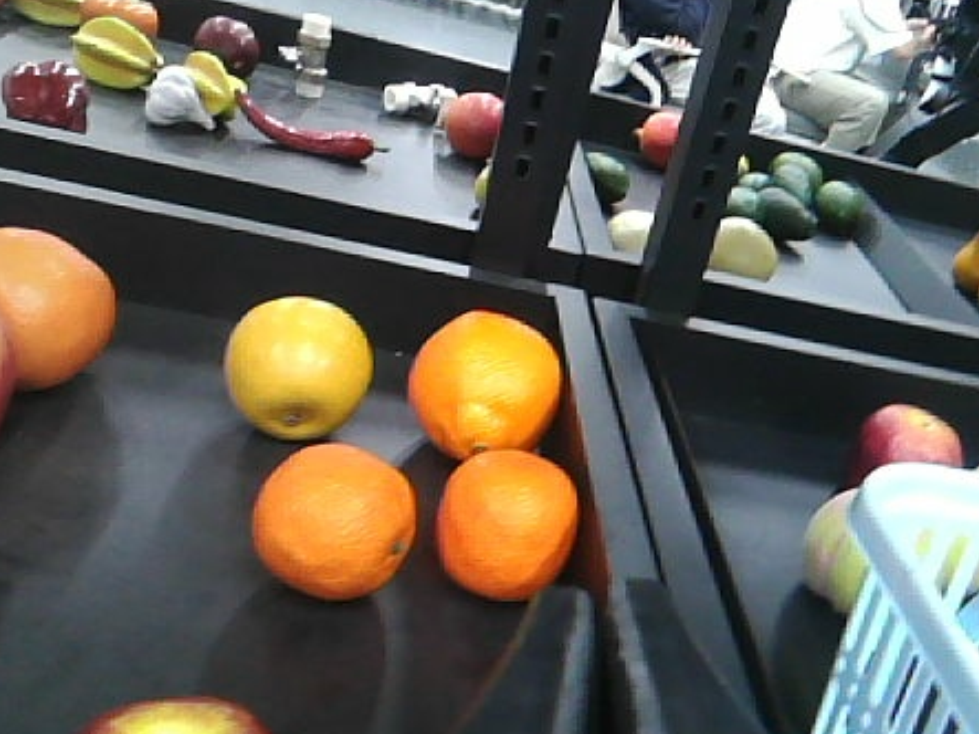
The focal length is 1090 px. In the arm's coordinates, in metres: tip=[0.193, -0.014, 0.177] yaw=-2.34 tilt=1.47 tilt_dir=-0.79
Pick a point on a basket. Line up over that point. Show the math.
Basket: pixel (958, 567)
Spot straight below the gripper: below the picture
Gap right in the picture ≈ 0.216 m
Gap up in the picture ≈ 0.303 m
Picture right, in the arm's axes = (cos(yaw), sin(yaw)) = (cos(-2.34), sin(-2.34)) = (-0.696, -0.718)
Picture up, in the arm's axes = (-sin(yaw), cos(yaw)) = (0.718, -0.696)
Move = gap right × picture right + gap up × picture up = 0.216 × (-0.696, -0.718) + 0.303 × (0.718, -0.696) = (0.067, -0.366) m
Goal = tip + move = (0.193, -0.014) + (0.067, -0.366) = (0.260, -0.380) m
Length of the move = √(0.067² + (-0.366)²) = 0.372 m
Lined up before the move (within 0.02 m)? 0.372 ≥ 0.02, so no
